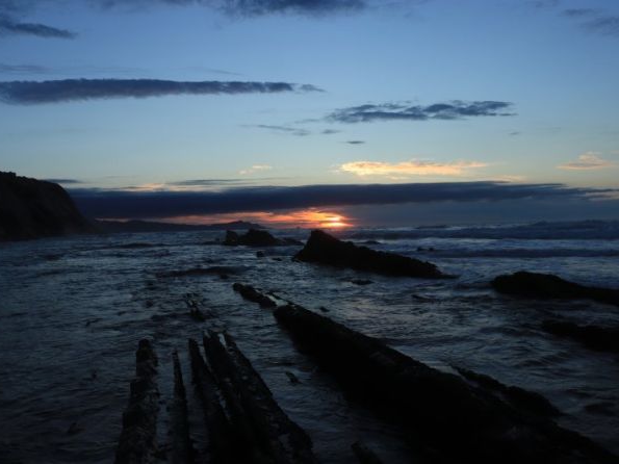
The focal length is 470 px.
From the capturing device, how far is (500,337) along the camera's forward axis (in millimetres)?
9873

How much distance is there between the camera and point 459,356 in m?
8.40

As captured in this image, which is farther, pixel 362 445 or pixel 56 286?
pixel 56 286

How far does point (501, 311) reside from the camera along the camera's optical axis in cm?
1297

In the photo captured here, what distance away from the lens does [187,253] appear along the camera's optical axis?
4736cm

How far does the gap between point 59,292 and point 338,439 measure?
16.0 metres

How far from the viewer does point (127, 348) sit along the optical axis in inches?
366

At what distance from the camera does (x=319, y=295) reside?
16980 millimetres

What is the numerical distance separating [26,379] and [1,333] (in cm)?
407

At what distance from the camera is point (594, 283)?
1905 centimetres

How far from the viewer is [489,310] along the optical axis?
13.2 m

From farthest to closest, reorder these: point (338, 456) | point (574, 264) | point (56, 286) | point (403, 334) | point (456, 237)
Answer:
point (456, 237), point (574, 264), point (56, 286), point (403, 334), point (338, 456)

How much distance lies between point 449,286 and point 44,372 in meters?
14.8

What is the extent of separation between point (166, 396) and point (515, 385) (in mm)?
4990

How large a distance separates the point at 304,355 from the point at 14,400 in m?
4.55

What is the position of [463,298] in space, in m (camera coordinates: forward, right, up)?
(15.63, 5.19, -2.23)

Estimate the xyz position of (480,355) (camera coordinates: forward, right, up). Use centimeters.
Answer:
(851, 314, -227)

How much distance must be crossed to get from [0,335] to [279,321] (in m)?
6.20

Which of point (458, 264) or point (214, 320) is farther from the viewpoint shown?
point (458, 264)

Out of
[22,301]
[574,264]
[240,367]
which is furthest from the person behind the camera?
[574,264]

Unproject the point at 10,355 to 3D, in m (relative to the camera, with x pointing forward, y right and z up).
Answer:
(8.77, -5.54, -2.29)

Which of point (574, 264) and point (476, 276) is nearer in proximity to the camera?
point (476, 276)

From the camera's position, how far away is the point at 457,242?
181 feet
